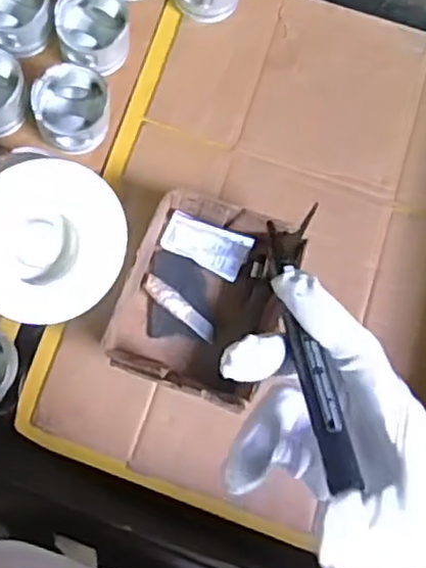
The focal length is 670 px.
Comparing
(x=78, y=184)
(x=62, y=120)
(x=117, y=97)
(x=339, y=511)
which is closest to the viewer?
(x=339, y=511)

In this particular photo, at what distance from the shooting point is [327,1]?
87.4 centimetres

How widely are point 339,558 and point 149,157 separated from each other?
613 millimetres

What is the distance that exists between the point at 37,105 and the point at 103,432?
1.253 feet

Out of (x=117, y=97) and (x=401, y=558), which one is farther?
(x=117, y=97)

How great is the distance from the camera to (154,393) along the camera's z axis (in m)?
0.795

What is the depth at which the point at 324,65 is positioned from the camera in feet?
2.830

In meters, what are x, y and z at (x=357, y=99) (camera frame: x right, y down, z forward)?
(0.184, -0.239, 0.869)

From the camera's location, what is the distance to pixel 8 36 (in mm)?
767

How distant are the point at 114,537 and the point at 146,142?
445mm

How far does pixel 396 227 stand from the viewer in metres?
0.855

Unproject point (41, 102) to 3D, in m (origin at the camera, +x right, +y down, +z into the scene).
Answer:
(-0.209, -0.221, 0.782)

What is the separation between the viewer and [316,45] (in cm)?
86.3

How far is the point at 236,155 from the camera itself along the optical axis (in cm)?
84.5

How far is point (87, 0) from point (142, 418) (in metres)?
0.501

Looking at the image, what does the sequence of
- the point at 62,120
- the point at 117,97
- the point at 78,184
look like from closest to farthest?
1. the point at 78,184
2. the point at 62,120
3. the point at 117,97

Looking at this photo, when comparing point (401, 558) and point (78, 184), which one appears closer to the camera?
point (401, 558)

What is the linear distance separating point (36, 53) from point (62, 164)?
50.7cm

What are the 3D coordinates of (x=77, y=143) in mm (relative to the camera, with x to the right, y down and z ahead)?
(-162, -167, 777)

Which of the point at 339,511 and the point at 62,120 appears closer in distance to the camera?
the point at 339,511

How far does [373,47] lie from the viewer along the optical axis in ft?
2.869

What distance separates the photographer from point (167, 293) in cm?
79.1

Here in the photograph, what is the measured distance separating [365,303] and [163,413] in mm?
268
